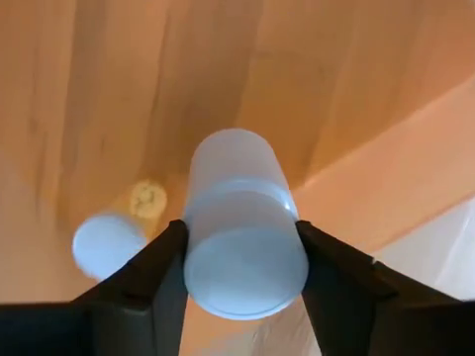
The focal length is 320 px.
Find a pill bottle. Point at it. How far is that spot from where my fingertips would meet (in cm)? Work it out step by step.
Where the fingertips would meet: at (246, 233), depth ≈ 10.9 cm
Pill bottle: at (241, 224), depth ≈ 8.2 cm
Ahead = object depth - fingertip depth = 8.2 - 10.9 = -2.7 cm
Right of the fingertips ≈ -0.4 cm
Down from the fingertips ≈ -0.7 cm
Straight-line distance = √(ahead² + right² + down²) = √((-2.7)² + (-0.4)² + (-0.7)²) = 2.8 cm
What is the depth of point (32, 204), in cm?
17.3
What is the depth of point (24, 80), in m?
0.156
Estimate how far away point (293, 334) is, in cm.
19.0
